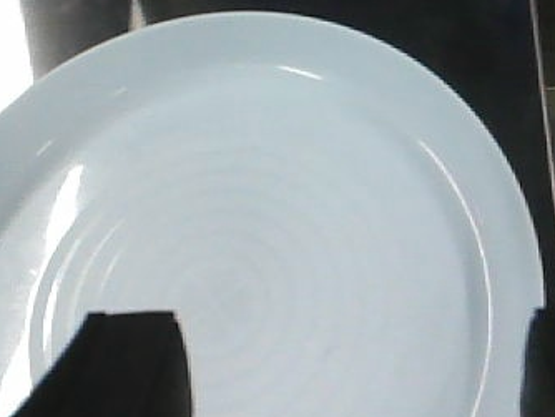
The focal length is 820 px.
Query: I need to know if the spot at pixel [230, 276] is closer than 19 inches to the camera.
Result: yes
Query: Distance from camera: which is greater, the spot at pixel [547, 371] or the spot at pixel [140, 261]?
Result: The spot at pixel [140, 261] is further.
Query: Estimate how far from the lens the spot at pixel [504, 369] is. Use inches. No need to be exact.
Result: The camera is 8 inches from the spot at pixel [504, 369].
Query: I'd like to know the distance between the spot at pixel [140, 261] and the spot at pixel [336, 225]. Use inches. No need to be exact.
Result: Around 2 inches, point to point.
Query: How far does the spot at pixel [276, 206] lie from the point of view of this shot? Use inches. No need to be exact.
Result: The camera is 10 inches from the spot at pixel [276, 206].
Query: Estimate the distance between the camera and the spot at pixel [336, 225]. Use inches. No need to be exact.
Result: Maybe 10 inches.
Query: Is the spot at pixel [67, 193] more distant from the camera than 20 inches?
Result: no
